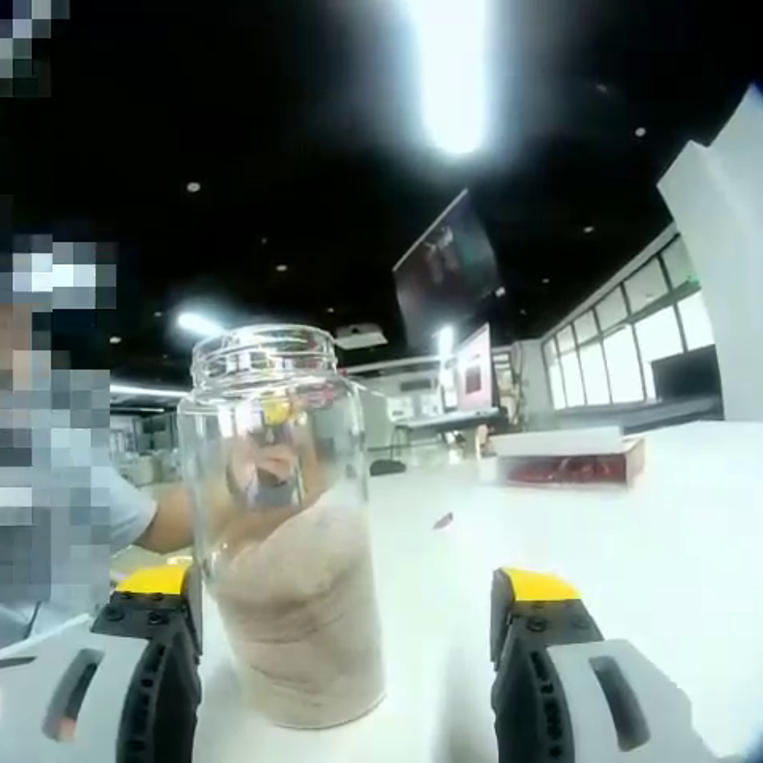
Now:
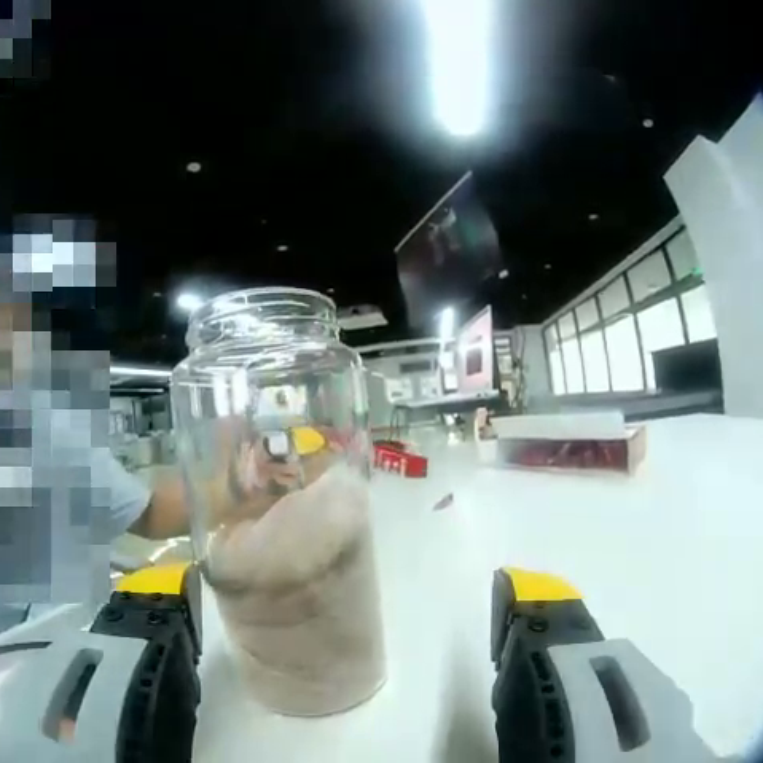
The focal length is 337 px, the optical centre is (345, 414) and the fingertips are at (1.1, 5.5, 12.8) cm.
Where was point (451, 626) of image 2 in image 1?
[450, 642]
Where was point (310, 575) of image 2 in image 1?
[311, 593]
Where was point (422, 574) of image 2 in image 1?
[422, 591]
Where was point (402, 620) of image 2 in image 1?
[402, 636]
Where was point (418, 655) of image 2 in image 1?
[417, 670]
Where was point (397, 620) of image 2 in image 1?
[397, 636]
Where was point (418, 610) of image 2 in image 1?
[417, 627]
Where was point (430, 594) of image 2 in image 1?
[430, 611]
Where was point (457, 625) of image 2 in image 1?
[456, 639]
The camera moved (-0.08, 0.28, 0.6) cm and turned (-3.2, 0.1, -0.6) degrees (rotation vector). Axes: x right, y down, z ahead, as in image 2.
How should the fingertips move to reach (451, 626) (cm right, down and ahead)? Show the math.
In image 1: (450, 642)
Lens distortion: too large to triangulate
Depth ≈ 15.4 cm
Right of the camera ≈ 5.9 cm
Down from the camera ≈ 11.8 cm
From the fingertips = (right, down, depth) - fingertips = (5.9, 11.8, 15.4) - (1.1, 5.5, 12.8) = (4.8, 6.3, 2.6) cm
Is that point where the fingertips would close? no
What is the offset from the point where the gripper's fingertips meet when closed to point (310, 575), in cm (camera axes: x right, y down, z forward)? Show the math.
In image 1: (311, 593)
Lens distortion: too large to triangulate
Depth ≈ 10.0 cm
Right of the camera ≈ -1.1 cm
Down from the camera ≈ 5.2 cm
From the fingertips = (right, down, depth) - fingertips = (-1.1, 5.2, 10.0) - (1.1, 5.5, 12.8) = (-2.2, -0.3, -2.8) cm
Is that point where the fingertips would close? maybe
